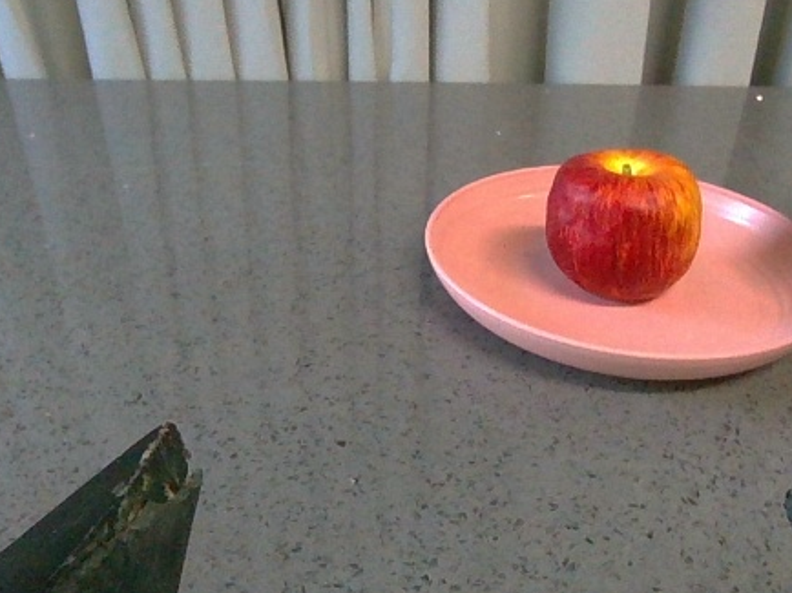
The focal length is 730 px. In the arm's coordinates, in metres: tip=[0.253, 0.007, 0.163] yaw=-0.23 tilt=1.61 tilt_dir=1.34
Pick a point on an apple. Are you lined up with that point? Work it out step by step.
Apple: pixel (623, 223)
Going straight down, the gripper lands: below the image
Gap right in the image ≈ 0.084 m
Gap up in the image ≈ 0.207 m
Image right, in the arm's axes = (cos(yaw), sin(yaw)) = (cos(-0.23), sin(-0.23)) = (0.974, -0.228)
Image up, in the arm's axes = (-sin(yaw), cos(yaw)) = (0.228, 0.974)
Move = gap right * image right + gap up * image up = 0.084 * (0.974, -0.228) + 0.207 * (0.228, 0.974) = (0.129, 0.182) m
Target = tip + move = (0.253, 0.007) + (0.129, 0.182) = (0.382, 0.189) m
Length of the move = sqrt(0.129^2 + 0.182^2) = 0.223 m
Lined up (within 0.02 m)? 0.223 >= 0.02, so no
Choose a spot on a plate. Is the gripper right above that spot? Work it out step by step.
Plate: pixel (761, 289)
Going straight down, the gripper lands: below the image
Gap right in the image ≈ 0.167 m
Gap up in the image ≈ 0.233 m
Image right, in the arm's axes = (cos(yaw), sin(yaw)) = (cos(-0.23), sin(-0.23)) = (0.974, -0.228)
Image up, in the arm's axes = (-sin(yaw), cos(yaw)) = (0.228, 0.974)
Move = gap right * image right + gap up * image up = 0.167 * (0.974, -0.228) + 0.233 * (0.228, 0.974) = (0.216, 0.189) m
Target = tip + move = (0.253, 0.007) + (0.216, 0.189) = (0.469, 0.196) m
Length of the move = sqrt(0.216^2 + 0.189^2) = 0.287 m
Lined up (within 0.02 m)? 0.287 >= 0.02, so no
